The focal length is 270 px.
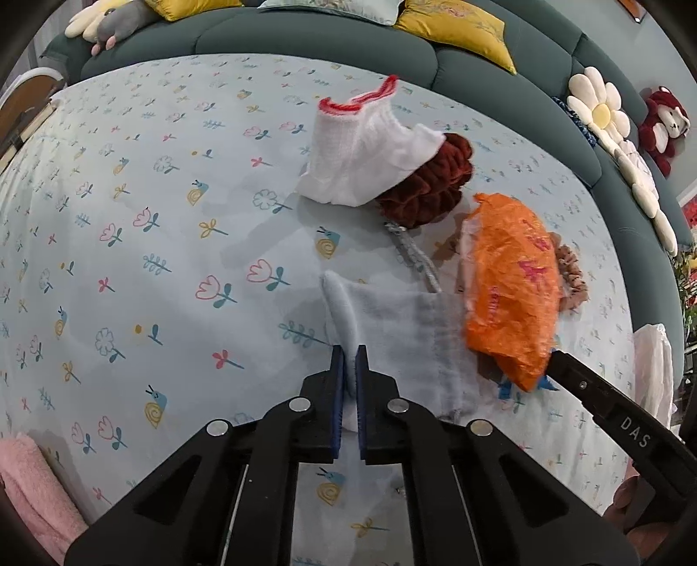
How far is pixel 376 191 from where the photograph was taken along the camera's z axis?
0.474ft

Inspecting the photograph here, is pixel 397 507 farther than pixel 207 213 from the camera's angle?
No

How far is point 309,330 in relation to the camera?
13.5cm

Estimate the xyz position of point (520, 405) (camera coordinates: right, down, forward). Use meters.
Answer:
(0.115, 0.083, 0.141)

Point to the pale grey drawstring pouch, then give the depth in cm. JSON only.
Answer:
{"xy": [401, 330], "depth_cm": 14.2}

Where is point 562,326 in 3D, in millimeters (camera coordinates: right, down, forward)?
(182, 37, 174)

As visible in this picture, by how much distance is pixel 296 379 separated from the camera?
0.12 meters

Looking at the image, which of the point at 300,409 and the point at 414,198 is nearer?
the point at 300,409

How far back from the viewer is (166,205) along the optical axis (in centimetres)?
14.5

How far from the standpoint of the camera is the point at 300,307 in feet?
0.46

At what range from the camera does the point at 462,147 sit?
150 millimetres

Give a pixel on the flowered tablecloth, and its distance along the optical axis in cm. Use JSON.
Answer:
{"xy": [152, 261], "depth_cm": 12.9}

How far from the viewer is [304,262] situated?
15.0cm

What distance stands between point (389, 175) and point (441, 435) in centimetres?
12.2

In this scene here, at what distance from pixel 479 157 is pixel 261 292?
24.7cm

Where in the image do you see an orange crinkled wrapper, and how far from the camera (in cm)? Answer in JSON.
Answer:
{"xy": [509, 283], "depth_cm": 12.9}

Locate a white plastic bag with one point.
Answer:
(654,370)

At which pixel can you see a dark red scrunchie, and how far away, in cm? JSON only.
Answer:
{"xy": [431, 186], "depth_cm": 14.3}

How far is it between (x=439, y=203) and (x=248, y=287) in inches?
5.09

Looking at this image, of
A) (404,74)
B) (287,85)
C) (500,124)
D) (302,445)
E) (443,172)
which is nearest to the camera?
(302,445)

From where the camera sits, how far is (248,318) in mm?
131

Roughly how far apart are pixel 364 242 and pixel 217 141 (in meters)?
0.14

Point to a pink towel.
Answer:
[31, 487]
